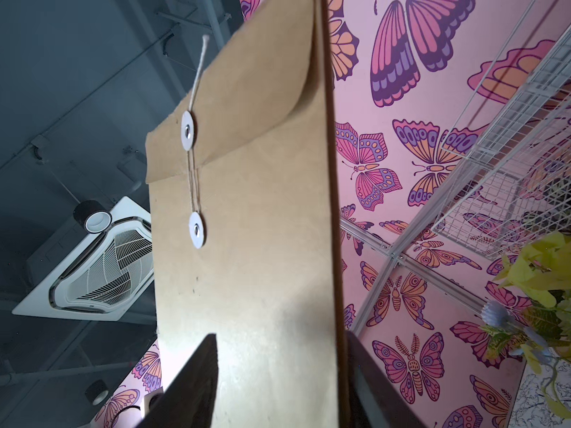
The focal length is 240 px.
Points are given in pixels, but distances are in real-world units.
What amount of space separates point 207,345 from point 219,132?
0.10 meters

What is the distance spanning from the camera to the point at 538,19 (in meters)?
0.28

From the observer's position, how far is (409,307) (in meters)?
0.82

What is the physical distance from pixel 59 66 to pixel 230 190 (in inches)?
97.67

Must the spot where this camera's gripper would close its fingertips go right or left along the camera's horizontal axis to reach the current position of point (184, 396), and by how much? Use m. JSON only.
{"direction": "left", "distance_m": 0.025}

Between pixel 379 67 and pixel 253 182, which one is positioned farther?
pixel 379 67

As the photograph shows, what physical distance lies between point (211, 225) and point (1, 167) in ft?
8.31

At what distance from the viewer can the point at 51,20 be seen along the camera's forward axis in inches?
61.71

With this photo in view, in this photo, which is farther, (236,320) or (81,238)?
(81,238)

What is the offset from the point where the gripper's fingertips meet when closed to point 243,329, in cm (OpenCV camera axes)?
(-2.1, 1.1, 3.8)

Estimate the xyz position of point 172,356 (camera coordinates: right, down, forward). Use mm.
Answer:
(-104, 122, 220)

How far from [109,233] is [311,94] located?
6.960ft

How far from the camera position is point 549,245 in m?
0.35

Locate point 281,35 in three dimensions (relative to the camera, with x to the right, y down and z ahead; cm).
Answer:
(-0.2, -6.7, 9.6)

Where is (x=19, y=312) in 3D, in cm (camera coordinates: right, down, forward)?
(-169.6, 58.4, 148.1)

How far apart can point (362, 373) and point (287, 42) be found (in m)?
0.11

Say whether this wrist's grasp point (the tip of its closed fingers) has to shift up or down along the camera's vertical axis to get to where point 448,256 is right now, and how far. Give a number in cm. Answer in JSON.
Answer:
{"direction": "down", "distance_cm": 6.8}

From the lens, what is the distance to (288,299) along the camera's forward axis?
10.4 cm

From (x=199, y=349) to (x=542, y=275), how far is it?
1.531ft

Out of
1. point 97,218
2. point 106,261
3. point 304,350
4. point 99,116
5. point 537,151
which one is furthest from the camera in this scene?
point 99,116

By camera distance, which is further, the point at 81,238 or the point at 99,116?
the point at 99,116

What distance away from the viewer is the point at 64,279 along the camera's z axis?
1627 mm

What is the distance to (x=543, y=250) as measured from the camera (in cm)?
35.6

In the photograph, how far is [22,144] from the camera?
171.2 cm

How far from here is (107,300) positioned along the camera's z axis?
6.674 feet

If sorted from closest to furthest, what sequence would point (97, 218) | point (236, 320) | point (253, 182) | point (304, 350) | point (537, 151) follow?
point (304, 350)
point (253, 182)
point (236, 320)
point (537, 151)
point (97, 218)

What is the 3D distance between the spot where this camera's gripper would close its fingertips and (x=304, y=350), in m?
0.01
